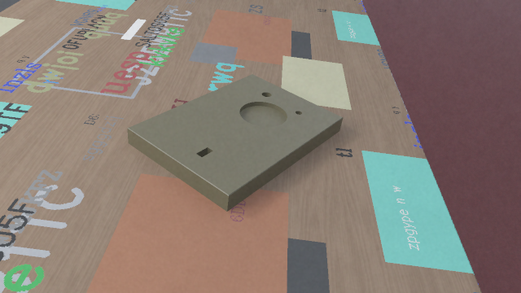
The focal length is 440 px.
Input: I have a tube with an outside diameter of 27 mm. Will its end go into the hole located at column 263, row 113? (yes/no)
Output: yes
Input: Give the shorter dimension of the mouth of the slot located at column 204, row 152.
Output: 6 mm
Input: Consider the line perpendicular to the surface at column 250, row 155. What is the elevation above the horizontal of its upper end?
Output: 90 degrees
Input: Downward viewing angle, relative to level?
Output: 35 degrees
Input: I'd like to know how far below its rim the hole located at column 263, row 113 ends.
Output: 4 mm
